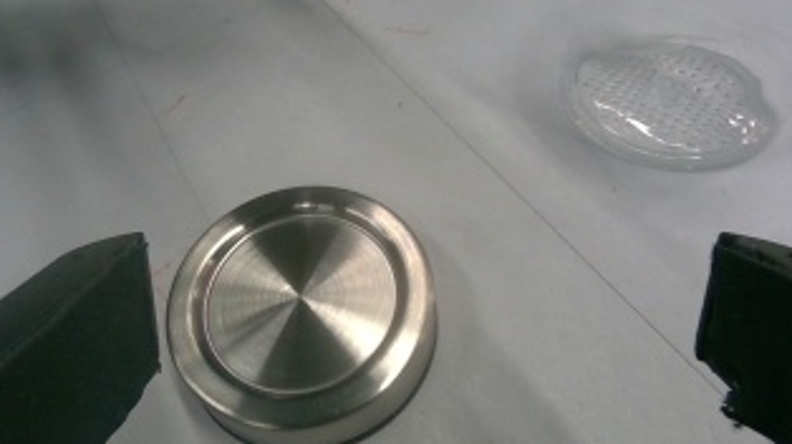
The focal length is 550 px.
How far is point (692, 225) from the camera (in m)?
0.169
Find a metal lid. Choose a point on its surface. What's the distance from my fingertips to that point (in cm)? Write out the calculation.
Where the fingertips would meet: pixel (418, 251), depth ≈ 11.2 cm
Metal lid: pixel (303, 301), depth ≈ 14.5 cm
Ahead = object depth − fingertip depth = 14.5 − 11.2 = 3.3 cm
Right of the fingertips ≈ -2.8 cm
Down from the fingertips ≈ 1.5 cm
Total distance = √(ahead² + right² + down²) = √(3.3² + (-2.8)² + 1.5²) = 4.6 cm
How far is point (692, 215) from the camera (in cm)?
17.1
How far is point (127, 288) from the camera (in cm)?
8.0
